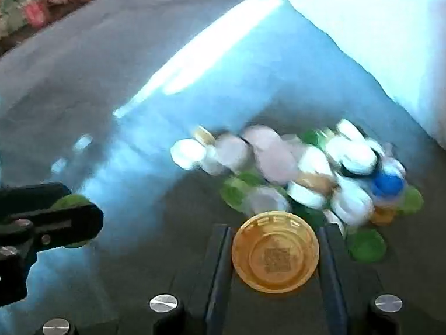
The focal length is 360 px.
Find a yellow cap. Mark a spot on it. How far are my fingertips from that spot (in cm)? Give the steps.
Where the fingertips would meet: pixel (271, 243), depth ≈ 12.9 cm
Yellow cap: pixel (276, 260), depth ≈ 10.8 cm
Forward = object depth - fingertip depth = 10.8 - 12.9 = -2.1 cm
Right of the fingertips ≈ 0.1 cm
Down from the fingertips ≈ 0.0 cm
Distance = sqrt(forward^2 + right^2 + down^2) = sqrt((-2.1)^2 + 0.1^2 + 0.0^2) = 2.1 cm
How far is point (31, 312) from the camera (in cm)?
23.8
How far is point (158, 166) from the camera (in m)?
0.383
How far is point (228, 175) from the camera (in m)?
0.366
